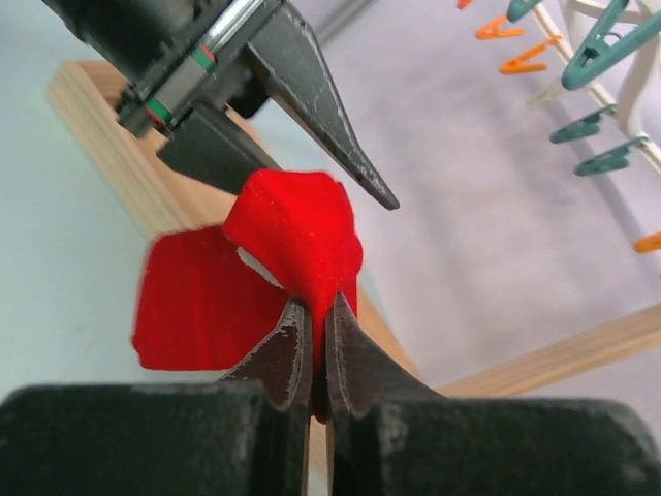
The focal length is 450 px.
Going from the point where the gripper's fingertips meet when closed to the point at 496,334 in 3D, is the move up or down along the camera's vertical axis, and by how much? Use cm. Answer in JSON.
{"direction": "down", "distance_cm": 11.6}

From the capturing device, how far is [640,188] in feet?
1.940

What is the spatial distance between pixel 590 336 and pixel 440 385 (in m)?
0.305

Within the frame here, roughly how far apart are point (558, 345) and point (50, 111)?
59.7 centimetres

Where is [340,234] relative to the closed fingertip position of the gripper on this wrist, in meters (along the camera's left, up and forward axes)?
(-0.007, 0.021, -0.016)

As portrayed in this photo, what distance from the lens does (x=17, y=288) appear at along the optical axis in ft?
1.137

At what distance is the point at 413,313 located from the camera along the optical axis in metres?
0.771

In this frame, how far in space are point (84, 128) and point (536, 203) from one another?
1.973ft

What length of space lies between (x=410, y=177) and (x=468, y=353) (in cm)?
31.3

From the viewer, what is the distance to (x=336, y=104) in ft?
0.512

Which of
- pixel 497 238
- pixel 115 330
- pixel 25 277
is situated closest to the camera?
pixel 25 277

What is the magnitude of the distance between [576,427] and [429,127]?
78.8 centimetres

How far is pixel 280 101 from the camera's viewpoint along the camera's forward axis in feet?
0.539

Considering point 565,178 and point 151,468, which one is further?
point 565,178

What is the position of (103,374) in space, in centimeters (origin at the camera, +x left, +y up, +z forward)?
(19.0, -10.6, 36.8)

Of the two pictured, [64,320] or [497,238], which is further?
[497,238]

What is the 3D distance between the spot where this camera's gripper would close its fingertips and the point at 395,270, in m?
0.658

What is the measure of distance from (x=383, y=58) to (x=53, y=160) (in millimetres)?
614

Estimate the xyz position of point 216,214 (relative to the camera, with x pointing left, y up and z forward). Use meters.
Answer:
(0.145, 0.043, 0.563)

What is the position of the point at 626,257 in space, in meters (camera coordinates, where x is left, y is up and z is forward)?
(-0.397, -0.013, 0.598)

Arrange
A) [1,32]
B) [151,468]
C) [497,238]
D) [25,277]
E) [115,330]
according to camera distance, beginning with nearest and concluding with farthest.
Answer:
1. [151,468]
2. [25,277]
3. [115,330]
4. [1,32]
5. [497,238]

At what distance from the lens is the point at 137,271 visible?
17.29 inches

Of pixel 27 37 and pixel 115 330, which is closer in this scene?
pixel 115 330

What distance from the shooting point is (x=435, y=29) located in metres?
0.775

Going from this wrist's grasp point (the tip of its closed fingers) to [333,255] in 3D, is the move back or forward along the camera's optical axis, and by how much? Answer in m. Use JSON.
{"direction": "back", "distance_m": 0.024}

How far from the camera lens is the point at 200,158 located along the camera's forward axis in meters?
0.160

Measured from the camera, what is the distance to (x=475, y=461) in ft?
0.100
